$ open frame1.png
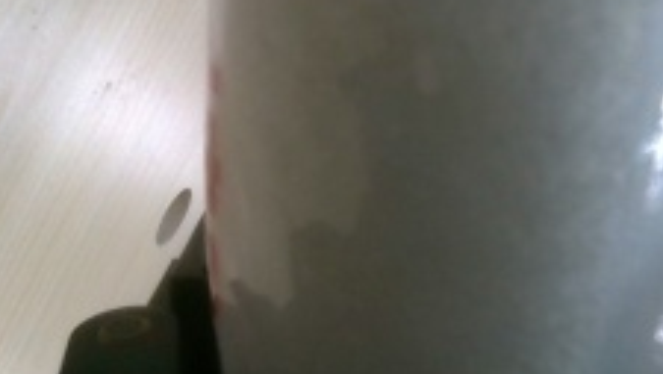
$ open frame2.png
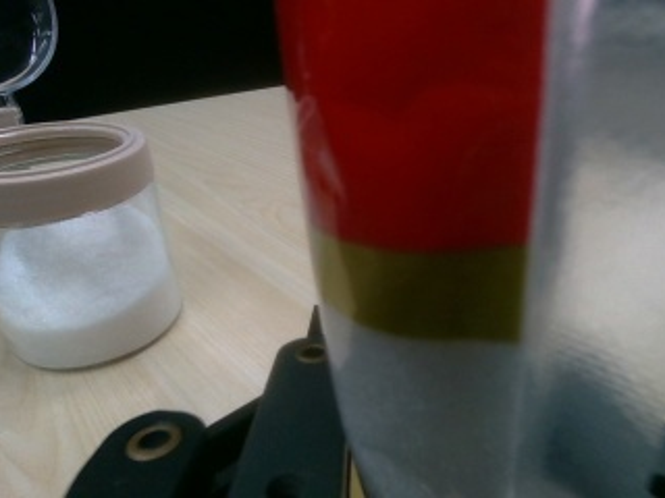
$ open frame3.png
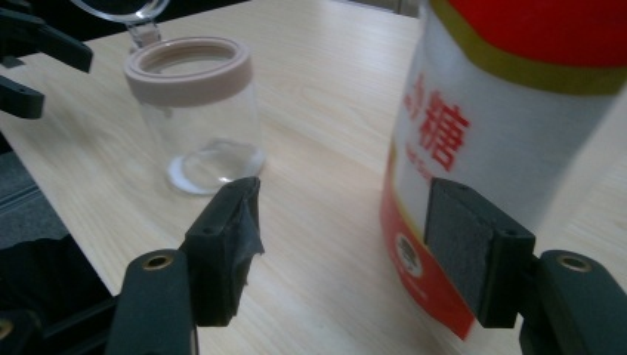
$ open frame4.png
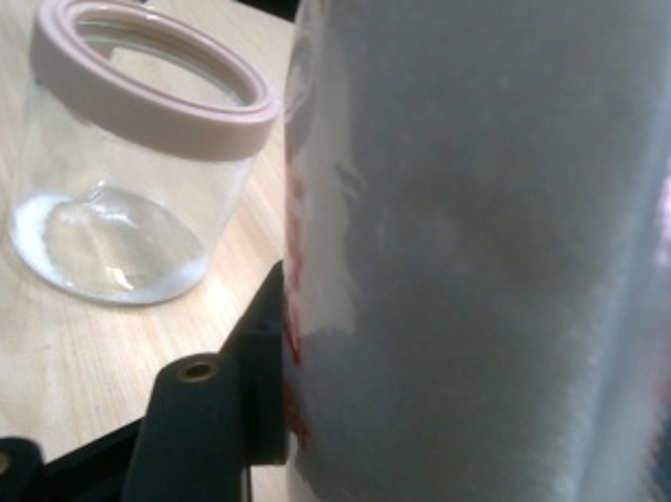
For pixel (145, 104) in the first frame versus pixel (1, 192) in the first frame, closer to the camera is pixel (1, 192) in the first frame.
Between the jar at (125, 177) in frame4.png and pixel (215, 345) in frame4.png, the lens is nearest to the jar at (125, 177) in frame4.png.
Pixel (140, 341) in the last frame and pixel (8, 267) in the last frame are 57 millimeters apart.
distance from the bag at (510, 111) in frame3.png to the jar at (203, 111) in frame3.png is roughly 165 millimeters
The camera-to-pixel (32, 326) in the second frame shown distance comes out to 201 millimeters.
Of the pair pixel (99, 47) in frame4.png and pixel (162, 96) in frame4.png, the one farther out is pixel (99, 47) in frame4.png.
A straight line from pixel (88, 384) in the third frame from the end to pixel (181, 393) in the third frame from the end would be 43 millimeters long.
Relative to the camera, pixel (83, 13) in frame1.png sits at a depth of 272 millimeters.
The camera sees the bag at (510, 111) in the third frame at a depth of 93 millimeters.
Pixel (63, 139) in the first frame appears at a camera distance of 304 millimeters.
